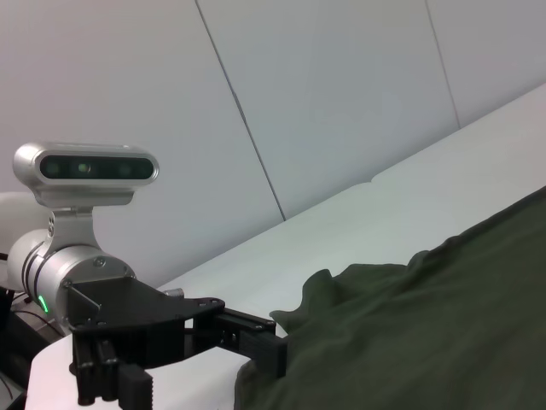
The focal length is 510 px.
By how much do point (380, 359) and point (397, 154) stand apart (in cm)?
57.7

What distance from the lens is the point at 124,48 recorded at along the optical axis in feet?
2.483

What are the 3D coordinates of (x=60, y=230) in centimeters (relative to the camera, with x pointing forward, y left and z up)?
(36.9, 15.4, -1.6)

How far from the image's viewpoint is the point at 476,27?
3.140ft

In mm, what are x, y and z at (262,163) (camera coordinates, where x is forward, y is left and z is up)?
(872, 26, 74)

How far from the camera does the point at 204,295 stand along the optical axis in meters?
0.722

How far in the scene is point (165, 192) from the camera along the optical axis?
825mm

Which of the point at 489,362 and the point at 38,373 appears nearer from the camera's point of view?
the point at 489,362

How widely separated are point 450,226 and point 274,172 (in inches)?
13.46

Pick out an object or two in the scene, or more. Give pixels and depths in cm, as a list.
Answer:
- shirt (426, 334): 44.9 cm

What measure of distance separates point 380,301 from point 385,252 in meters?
0.132

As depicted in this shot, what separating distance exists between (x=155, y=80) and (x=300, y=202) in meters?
0.317

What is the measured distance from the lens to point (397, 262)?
59.4cm

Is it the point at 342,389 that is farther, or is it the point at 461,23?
the point at 461,23

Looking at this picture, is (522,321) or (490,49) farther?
(490,49)

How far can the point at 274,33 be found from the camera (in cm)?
82.9

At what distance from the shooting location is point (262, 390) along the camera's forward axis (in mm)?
466

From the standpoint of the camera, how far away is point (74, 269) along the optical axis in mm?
347
